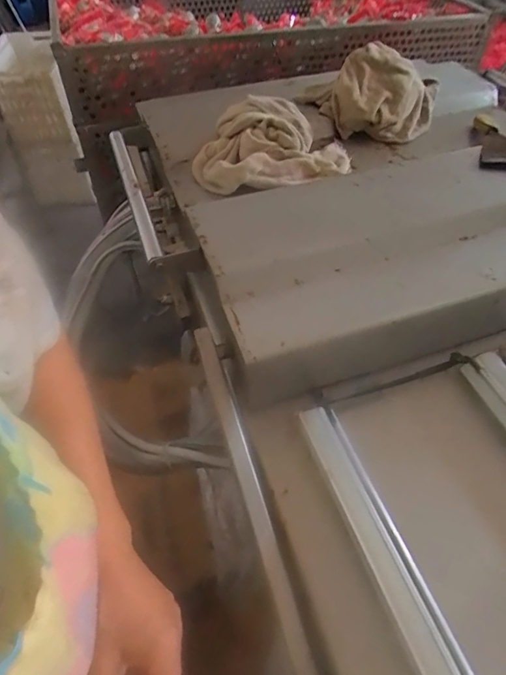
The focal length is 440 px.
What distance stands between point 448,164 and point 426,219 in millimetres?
162

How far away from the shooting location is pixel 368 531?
427 mm

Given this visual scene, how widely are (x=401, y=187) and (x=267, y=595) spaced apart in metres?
0.950

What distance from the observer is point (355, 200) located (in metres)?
0.629

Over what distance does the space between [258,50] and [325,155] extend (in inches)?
21.82

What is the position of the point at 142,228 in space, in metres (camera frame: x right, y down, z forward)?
(-0.150, -0.148, 0.599)

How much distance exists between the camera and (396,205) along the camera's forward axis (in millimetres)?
597

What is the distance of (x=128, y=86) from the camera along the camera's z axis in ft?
3.338

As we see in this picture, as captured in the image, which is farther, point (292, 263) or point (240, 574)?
point (240, 574)

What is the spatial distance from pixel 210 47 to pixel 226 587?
1.298 m

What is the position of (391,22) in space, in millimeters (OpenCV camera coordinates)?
(346, -786, 1101)

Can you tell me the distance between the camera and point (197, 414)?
1.394 meters

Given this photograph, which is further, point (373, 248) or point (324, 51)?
point (324, 51)

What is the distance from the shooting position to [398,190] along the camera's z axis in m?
0.605

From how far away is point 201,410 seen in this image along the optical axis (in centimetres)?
139.4

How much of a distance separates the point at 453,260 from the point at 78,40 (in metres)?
1.083

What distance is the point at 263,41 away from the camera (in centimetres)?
109.3

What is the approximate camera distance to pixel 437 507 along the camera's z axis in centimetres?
50.3

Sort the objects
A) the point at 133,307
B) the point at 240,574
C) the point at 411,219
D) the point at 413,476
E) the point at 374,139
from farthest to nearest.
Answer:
the point at 133,307 > the point at 240,574 > the point at 374,139 > the point at 411,219 > the point at 413,476

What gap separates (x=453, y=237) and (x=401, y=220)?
68 mm

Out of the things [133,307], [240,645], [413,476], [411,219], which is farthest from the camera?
[133,307]

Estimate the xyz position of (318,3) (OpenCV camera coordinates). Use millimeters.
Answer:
(223, -1136, 1501)

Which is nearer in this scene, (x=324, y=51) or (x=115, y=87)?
(x=115, y=87)
